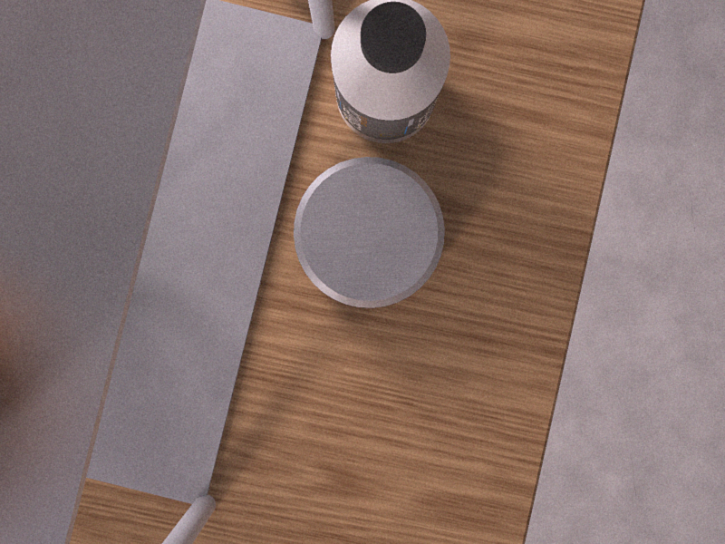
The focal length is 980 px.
- For my depth test, please say which of the can at column 369, row 232 and the surface at column 433, row 39 is the farther object.
- The can at column 369, row 232.
- Depth of the surface at column 57, row 472 from the viewer?
- 254 millimeters.
- In this picture, how far from the camera is the bottle at column 389, row 68?
- 445 millimeters.
- Compute the depth of the surface at column 103, row 429 in camera coordinates.
- 573 millimeters.
